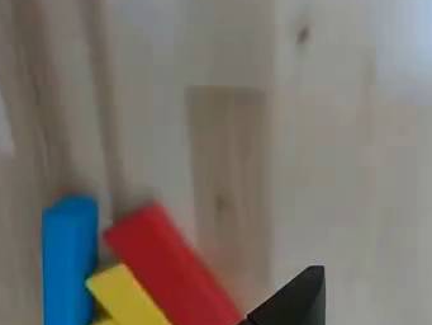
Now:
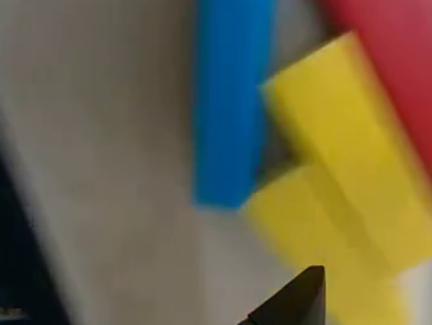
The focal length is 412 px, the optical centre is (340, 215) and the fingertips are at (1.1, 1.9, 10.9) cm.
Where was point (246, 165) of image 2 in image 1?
[73, 319]
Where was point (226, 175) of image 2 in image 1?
[62, 324]
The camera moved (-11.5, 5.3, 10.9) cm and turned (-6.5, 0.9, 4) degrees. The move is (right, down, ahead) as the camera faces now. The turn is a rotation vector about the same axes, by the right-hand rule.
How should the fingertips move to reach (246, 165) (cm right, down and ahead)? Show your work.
Match in image 1: (73, 319)
Lens distortion: small
Corrected for the turn = (73, 319) rotated by (6.5, -0.9, -4) degrees = (77, 289)
Disparity in x = 77 - 246 = -169 px
Pixels from centre = 77 - 340 = -263 px
Depth = (focal length × move right - pixels from centre × move ahead) / disparity = (412 × (-11.5) - (-263) × 10.9) / (-169) = (-4738 - (-2866.7)) / (-169) = -1871.3 / (-169) = 11.1 cm
Right of the camera = (x - centre x) × depth / focal length = (246 - 340) × 11.1 / 412 = -2.5 cm
Down from the camera = (y - centre y) × depth / focal length = (165 - 215) × 11.1 / 412 = -1.3 cm
From the fingertips = (right, down, depth) - fingertips = (-2.5, -1.3, 11.1) - (1.1, 1.9, 10.9) = (-3.6, -3.2, 0.2) cm
Between the fingers? no
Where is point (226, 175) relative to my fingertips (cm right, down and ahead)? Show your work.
Match in image 1: (62, 324)
Lens distortion: small
Corrected for the turn = (62, 324) rotated by (6.5, -0.9, -4) degrees = (66, 295)
Disparity in x = 66 - 226 = -160 px
Pixels from centre = 66 - 340 = -274 px
Depth = (focal length × move right - pixels from centre × move ahead) / disparity = (412 × (-11.5) - (-274) × 10.9) / (-160) = (-4738 - (-2986.6)) / (-160) = -1751.4 / (-160) = 10.9 cm
Right of the camera = (x - centre x) × depth / focal length = (226 - 340) × 10.9 / 412 = -3.0 cm
Down from the camera = (y - centre y) × depth / focal length = (175 - 215) × 10.9 / 412 = -1.1 cm
From the fingertips = (right, down, depth) - fingertips = (-3.0, -1.1, 10.9) - (1.1, 1.9, 10.9) = (-4.1, -3.0, 0.0) cm
Between the fingers? no
